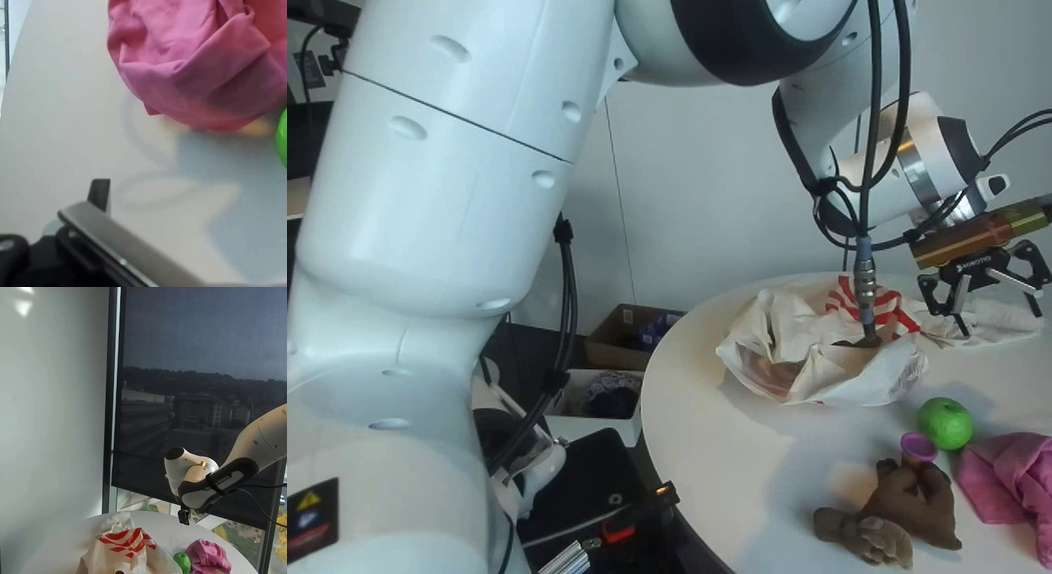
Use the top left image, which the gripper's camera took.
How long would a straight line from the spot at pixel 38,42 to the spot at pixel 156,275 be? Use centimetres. Somewhere around 45.9cm.
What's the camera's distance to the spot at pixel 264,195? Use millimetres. About 399mm from the camera.
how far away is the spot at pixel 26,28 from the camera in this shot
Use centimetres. Looks like 50.4cm.
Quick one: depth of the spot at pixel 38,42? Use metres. Roughly 0.499m from the viewpoint.
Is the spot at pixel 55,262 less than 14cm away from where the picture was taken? Yes
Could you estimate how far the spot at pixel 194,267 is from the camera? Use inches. 17.8in, roughly.
